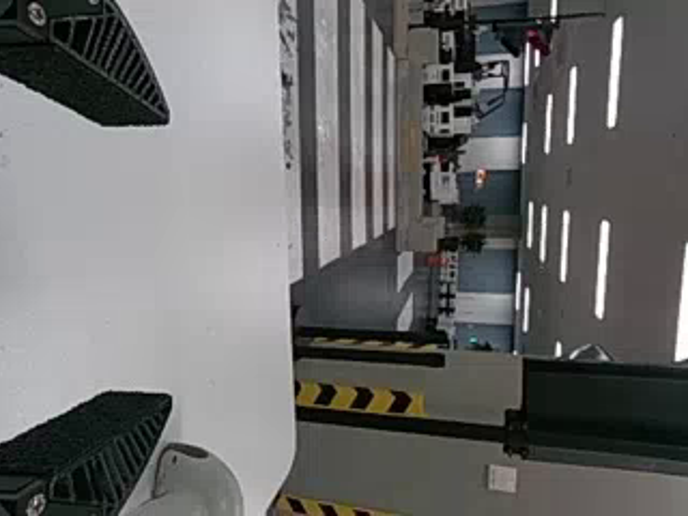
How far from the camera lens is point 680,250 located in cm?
379.9

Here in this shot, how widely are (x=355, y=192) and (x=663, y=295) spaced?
113.26 inches

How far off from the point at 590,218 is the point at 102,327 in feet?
23.969

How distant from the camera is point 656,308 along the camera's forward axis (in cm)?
425.0

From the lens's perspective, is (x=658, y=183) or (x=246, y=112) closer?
(x=246, y=112)

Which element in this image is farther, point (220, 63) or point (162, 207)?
point (220, 63)

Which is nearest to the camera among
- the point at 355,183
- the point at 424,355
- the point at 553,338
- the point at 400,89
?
the point at 424,355

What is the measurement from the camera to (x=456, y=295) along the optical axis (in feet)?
40.233

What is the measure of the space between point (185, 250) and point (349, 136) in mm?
3673

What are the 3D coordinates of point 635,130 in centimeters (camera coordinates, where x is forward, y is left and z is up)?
(492.0, -309.0, 136.0)

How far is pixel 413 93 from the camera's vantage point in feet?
23.573

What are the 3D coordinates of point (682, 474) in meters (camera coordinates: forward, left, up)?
(1.392, -1.014, -0.648)

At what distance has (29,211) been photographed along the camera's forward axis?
257mm

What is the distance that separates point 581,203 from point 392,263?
10.553 feet

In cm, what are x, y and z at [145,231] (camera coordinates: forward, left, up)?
(34.9, 14.9, 2.0)

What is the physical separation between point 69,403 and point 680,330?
446.4 centimetres

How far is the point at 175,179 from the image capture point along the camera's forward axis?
0.383m

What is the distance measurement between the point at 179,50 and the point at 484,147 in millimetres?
12260

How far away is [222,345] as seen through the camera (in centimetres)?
46.4

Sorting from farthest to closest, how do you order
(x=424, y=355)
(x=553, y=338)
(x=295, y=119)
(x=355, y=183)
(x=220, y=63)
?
(x=553, y=338), (x=355, y=183), (x=295, y=119), (x=424, y=355), (x=220, y=63)

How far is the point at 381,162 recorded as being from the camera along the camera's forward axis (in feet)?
17.585

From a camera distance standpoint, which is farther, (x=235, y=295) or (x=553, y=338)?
(x=553, y=338)

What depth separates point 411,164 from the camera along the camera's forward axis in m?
7.174
